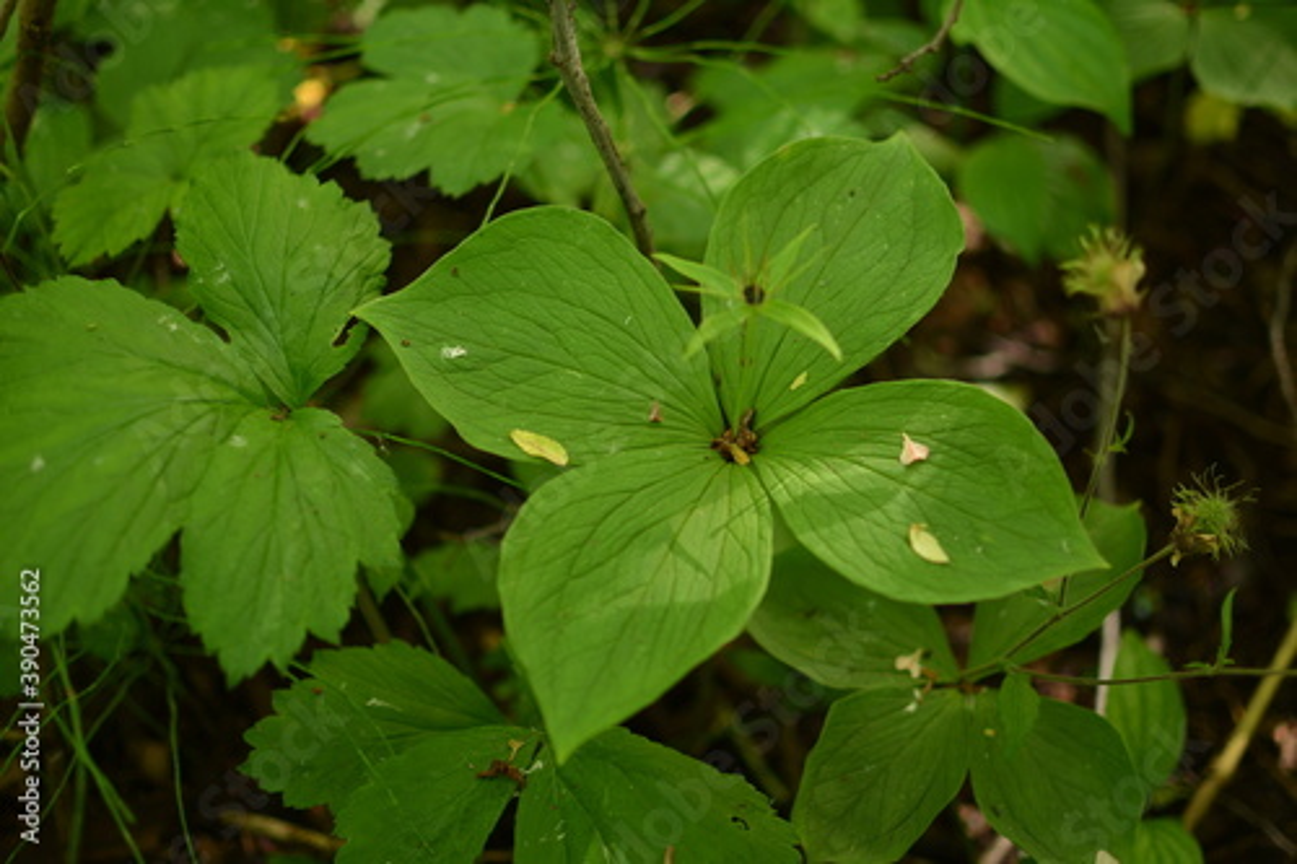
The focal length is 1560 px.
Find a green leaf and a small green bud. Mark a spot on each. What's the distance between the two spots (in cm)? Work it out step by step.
Green leaf: pixel (551, 341), depth ~ 34.5 cm
Small green bud: pixel (1207, 520), depth ~ 33.5 cm
Difference in the image plane ~ 14.7 cm
Depth difference = 34.5 - 33.5 = 1.0 cm
Straight-line distance = sqrt(difference in the image plane**2 + depth difference**2) = sqrt(14.7**2 + 1.0**2) = 14.7 cm
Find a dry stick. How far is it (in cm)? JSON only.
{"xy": [281, 831], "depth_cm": 43.4}
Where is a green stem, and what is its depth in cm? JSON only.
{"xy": [1062, 616], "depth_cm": 35.7}
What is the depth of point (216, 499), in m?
0.319
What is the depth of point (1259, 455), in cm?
51.4
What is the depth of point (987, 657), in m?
0.387
